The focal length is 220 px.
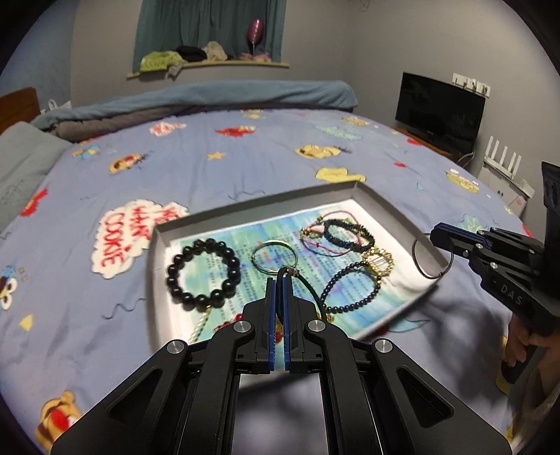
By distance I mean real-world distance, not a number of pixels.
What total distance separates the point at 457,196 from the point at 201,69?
2.178 meters

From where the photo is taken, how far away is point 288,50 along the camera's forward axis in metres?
1.650

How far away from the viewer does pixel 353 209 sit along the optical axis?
0.306m

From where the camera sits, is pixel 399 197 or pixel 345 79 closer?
pixel 399 197

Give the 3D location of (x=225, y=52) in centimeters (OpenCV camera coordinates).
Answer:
(-62.5, -204.2, 176.9)

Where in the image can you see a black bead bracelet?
(172, 270)

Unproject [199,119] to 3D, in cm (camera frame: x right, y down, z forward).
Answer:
(-33.0, -46.1, 75.6)

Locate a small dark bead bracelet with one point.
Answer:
(335,279)

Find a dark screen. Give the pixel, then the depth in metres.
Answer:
(438, 112), 1.022 metres

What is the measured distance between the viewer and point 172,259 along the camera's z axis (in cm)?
21.6

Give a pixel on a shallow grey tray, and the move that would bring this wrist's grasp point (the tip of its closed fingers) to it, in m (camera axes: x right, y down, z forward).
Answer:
(259,201), offset (-0.025, -0.071, 0.135)

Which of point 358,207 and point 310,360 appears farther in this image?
point 358,207

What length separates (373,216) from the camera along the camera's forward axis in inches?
11.59

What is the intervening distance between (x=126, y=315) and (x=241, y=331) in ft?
0.550

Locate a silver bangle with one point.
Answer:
[274,243]

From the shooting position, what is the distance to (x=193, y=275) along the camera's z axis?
0.211 metres

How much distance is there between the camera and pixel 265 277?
21.7cm

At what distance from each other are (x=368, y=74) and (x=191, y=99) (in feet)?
5.767

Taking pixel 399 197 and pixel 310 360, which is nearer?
pixel 310 360

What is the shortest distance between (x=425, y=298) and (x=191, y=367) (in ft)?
0.767

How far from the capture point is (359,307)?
0.188 meters

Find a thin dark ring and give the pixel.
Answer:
[308, 287]

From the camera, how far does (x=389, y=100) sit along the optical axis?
1.450 metres
